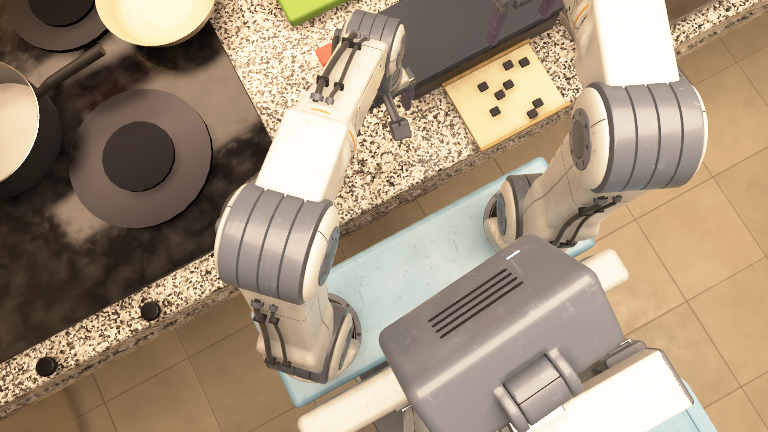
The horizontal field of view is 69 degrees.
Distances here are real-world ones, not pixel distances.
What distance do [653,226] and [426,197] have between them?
0.80m

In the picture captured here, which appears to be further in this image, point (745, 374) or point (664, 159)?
point (745, 374)

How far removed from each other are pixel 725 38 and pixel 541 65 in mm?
1415

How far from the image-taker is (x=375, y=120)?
1.10 metres

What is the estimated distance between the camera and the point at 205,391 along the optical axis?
1915 mm

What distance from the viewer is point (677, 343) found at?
1.89 m

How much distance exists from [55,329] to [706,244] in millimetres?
1955

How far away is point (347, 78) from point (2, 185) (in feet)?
2.66

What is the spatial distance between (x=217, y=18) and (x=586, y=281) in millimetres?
1022

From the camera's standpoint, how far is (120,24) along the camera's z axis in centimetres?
111.5

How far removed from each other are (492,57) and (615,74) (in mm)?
678

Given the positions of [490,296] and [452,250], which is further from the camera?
[452,250]

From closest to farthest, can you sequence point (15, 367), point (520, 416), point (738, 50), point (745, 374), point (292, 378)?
point (520, 416)
point (292, 378)
point (15, 367)
point (745, 374)
point (738, 50)

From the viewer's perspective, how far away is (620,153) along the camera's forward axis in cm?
42.8

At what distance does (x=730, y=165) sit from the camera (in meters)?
1.99

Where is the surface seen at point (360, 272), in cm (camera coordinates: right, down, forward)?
(-3.7, 9.0, 88.8)

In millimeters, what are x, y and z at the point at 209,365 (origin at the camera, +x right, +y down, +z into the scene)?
(-602, 516, 1930)

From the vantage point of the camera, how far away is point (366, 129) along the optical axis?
1.10m

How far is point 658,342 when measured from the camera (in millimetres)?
1891

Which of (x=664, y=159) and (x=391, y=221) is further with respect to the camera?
(x=391, y=221)

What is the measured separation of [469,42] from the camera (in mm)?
1036

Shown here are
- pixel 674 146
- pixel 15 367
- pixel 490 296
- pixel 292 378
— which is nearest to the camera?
pixel 490 296

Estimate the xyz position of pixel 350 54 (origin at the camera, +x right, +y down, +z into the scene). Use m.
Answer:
(-0.034, -0.164, 0.568)
